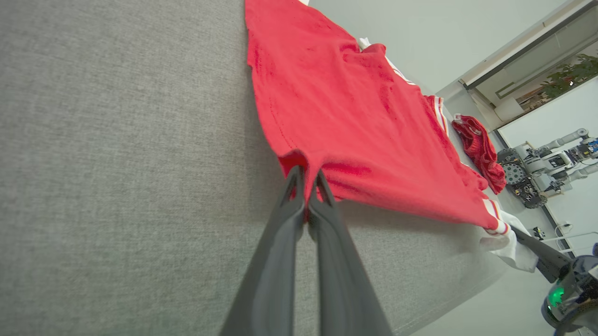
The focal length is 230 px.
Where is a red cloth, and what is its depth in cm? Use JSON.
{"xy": [478, 147], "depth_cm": 47.0}
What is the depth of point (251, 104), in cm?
18.5
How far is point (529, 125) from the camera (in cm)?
338.1
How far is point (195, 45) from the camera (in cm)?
17.9
